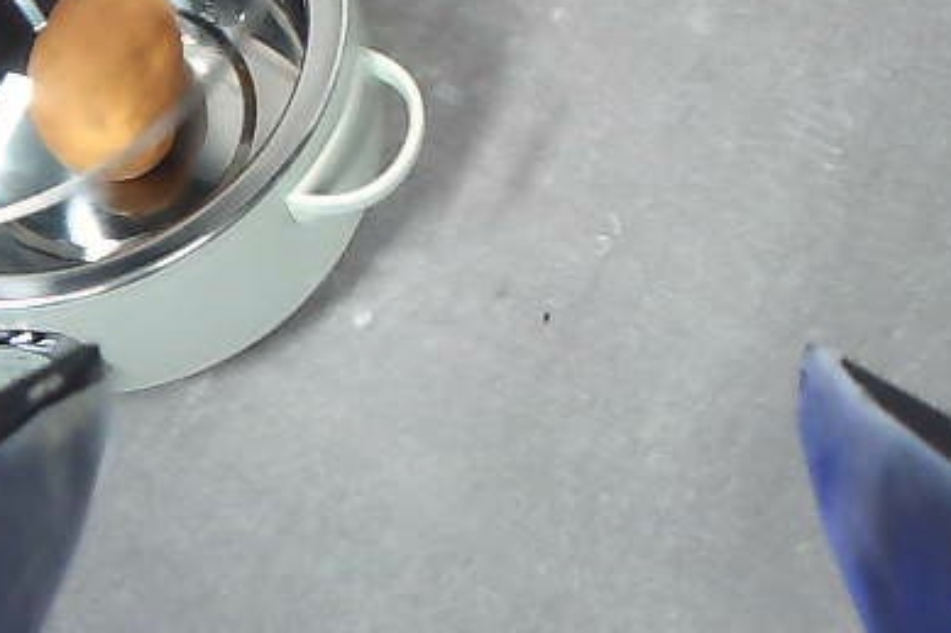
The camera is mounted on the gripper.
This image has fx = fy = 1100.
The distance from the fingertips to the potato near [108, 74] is 35.1 cm.
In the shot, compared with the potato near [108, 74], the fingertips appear lower.
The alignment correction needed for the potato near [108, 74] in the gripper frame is 14.1 cm to the left and 5.8 cm down.
